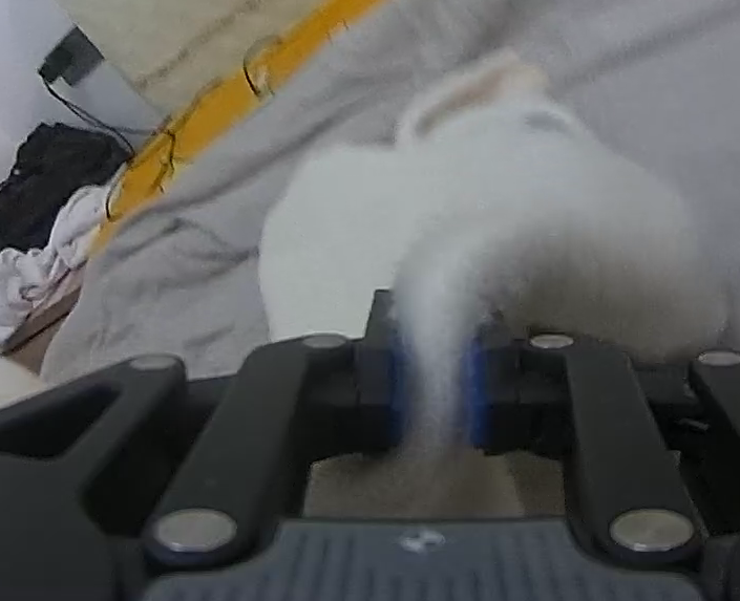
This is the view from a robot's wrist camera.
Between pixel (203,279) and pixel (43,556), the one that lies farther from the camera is pixel (203,279).
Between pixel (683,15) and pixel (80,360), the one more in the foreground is pixel (683,15).
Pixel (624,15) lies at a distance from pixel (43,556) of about 25.6 inches.
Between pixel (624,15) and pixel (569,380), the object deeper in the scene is pixel (624,15).
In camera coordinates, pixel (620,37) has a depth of 23.1 inches.
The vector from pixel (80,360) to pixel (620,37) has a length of 28.7 inches.
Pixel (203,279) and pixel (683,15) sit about 22.7 inches from each other.
